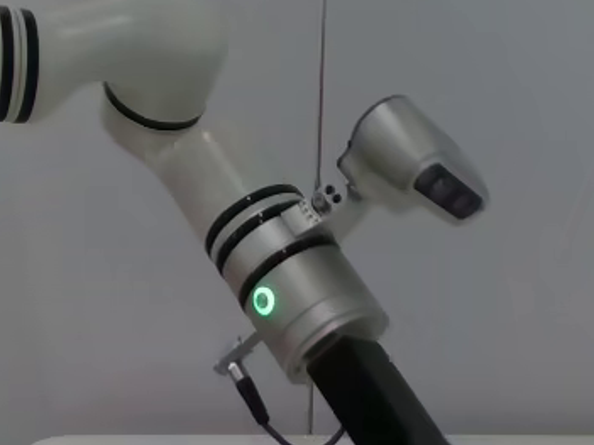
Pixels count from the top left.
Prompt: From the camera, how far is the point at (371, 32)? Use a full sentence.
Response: The distance from the camera to the point at (371, 32) is 80.4 centimeters.

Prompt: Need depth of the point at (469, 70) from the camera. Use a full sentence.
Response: The depth of the point at (469, 70) is 81.7 centimeters.

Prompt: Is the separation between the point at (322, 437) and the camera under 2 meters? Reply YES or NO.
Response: YES

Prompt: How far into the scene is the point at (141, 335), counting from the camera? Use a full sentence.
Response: In camera coordinates, the point at (141, 335) has a depth of 83.6 centimeters.

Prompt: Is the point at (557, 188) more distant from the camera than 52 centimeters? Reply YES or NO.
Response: YES

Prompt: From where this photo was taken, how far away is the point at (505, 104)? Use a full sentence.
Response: The point at (505, 104) is at a depth of 82.4 centimeters.

